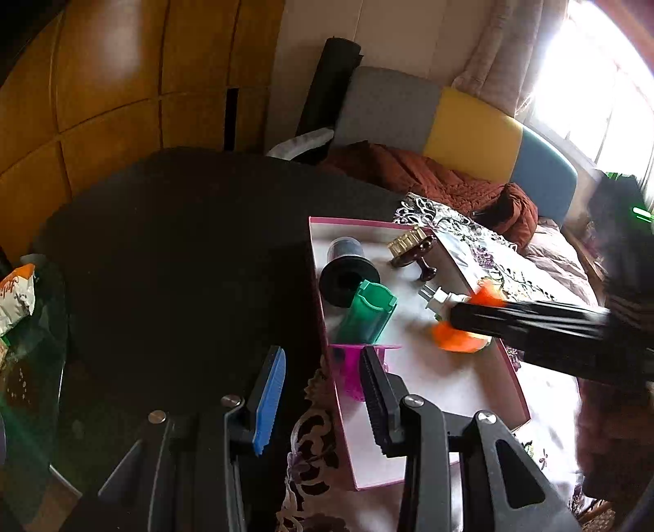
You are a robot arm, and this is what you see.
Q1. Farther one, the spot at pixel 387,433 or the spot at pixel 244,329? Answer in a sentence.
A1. Of the spot at pixel 387,433 and the spot at pixel 244,329, the one farther from the camera is the spot at pixel 244,329.

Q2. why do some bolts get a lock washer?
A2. It helps keep the fastener from working loose under vibration.

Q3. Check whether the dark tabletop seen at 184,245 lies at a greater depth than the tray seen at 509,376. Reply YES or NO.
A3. YES

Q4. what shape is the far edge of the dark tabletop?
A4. curved, rounded

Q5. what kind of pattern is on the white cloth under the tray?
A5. dark swirly, floral scrollwork

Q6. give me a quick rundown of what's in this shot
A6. Black gripper jaws hover near a shallow tray holding a few small colourful objects, beside a dark table with a bed and window behind.

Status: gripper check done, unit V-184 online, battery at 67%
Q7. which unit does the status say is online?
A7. V-184

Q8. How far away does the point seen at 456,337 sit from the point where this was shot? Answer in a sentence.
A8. In this image, the depth of the point seen at 456,337 is roughly 15.9 cm.

